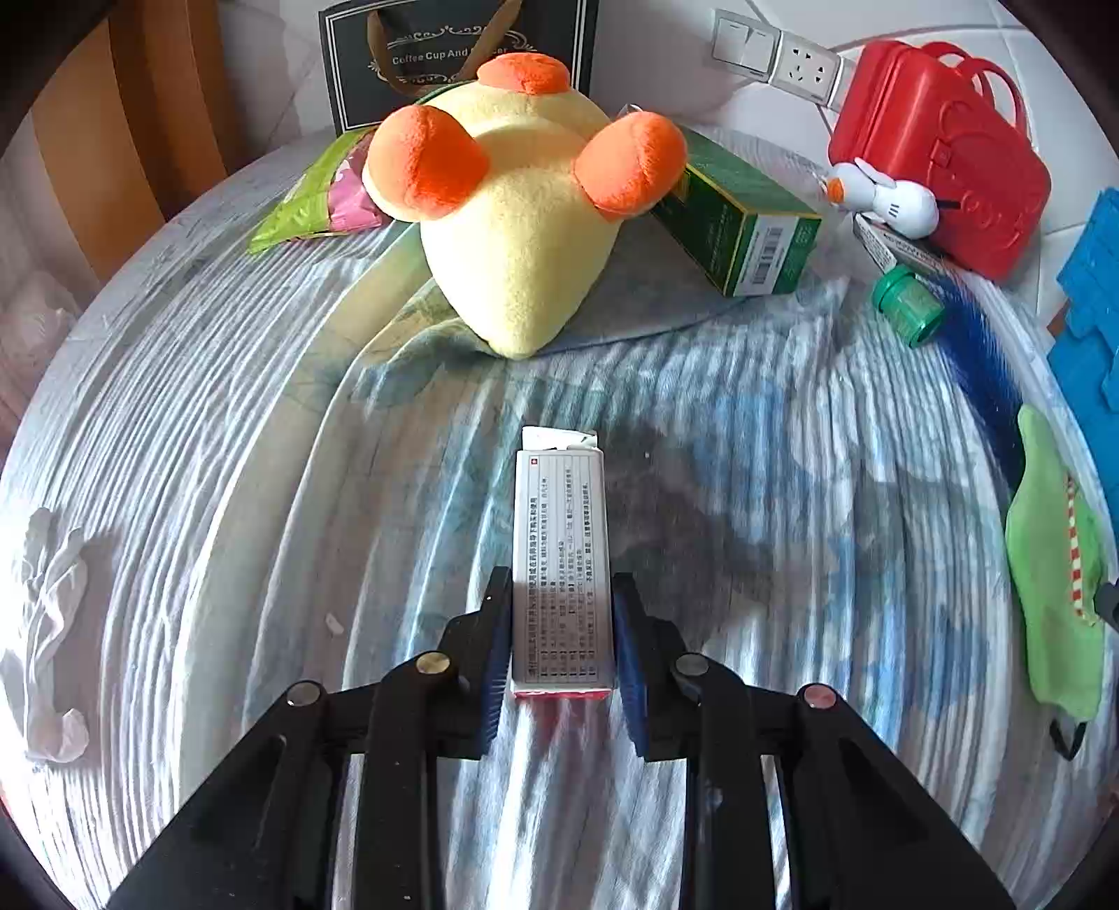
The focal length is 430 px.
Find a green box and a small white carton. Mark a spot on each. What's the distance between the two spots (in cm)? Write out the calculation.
Green box: pixel (742, 225), depth ~ 15.6 cm
Small white carton: pixel (561, 554), depth ~ 11.1 cm
Gap in the image plane ~ 15.5 cm
Depth gap = 15.6 - 11.1 = 4.5 cm
Distance = sqrt(gap in the image plane**2 + depth gap**2) = sqrt(15.5**2 + 4.5**2) = 16.1 cm
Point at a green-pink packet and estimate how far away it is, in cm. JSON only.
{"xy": [315, 197], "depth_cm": 18.7}
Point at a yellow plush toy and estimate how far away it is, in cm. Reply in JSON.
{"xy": [522, 232], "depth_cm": 12.2}
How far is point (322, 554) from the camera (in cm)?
12.3
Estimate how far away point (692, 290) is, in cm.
19.3
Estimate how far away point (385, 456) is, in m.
0.140
